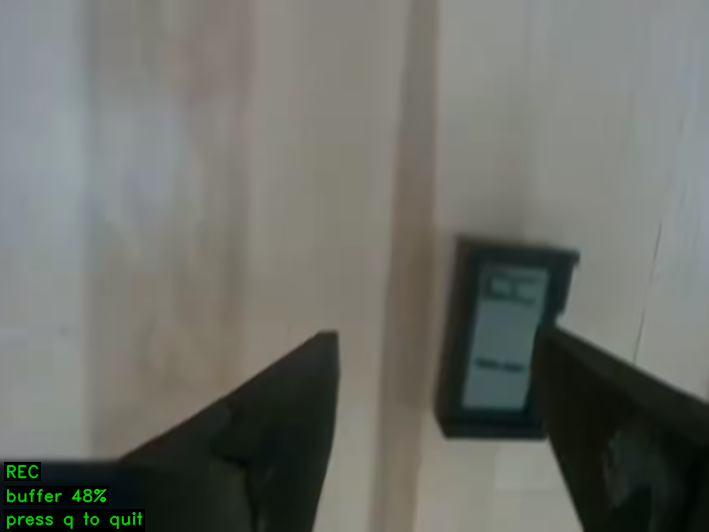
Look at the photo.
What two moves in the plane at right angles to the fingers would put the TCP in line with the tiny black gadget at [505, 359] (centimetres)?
Adjust 2.4 centimeters right and 2.9 centimeters down.
